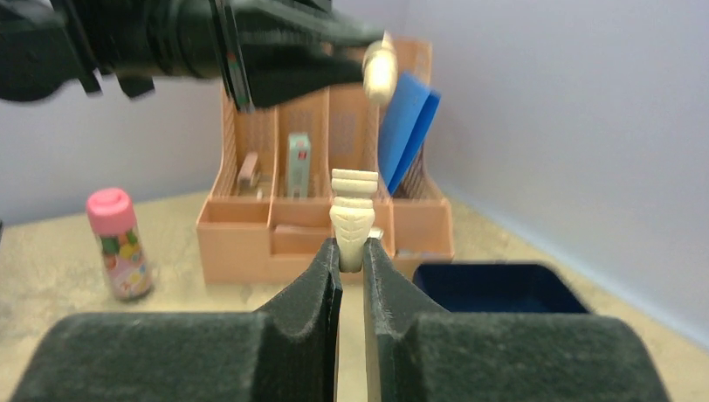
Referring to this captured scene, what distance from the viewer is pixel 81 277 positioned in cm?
47.0

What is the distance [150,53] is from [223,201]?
0.842 feet

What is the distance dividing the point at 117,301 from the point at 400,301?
468 millimetres

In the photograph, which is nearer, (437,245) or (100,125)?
(437,245)

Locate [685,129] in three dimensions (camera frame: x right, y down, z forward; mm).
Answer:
(400, -86, 453)

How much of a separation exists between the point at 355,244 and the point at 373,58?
0.331ft

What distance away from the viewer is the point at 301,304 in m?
0.08

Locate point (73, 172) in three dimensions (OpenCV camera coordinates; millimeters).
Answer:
(-441, -45, 592)

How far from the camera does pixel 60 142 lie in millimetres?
566

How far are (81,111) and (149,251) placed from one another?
24.1cm

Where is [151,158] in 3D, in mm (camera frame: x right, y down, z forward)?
(-347, -72, 646)

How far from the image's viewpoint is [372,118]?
25.71 inches

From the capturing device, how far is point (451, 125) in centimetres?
75.5

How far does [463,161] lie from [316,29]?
0.59m

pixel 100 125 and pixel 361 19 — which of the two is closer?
pixel 100 125

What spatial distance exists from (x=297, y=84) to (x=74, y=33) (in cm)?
15.0

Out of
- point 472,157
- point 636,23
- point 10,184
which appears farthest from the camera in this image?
point 472,157

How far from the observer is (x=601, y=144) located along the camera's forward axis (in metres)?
0.53

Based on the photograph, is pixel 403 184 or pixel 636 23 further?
pixel 403 184

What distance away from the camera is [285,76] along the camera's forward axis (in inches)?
8.66

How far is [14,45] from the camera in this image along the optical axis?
227 mm

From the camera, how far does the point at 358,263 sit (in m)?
0.12

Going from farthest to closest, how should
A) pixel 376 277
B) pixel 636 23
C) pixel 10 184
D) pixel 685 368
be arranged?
pixel 10 184, pixel 636 23, pixel 685 368, pixel 376 277
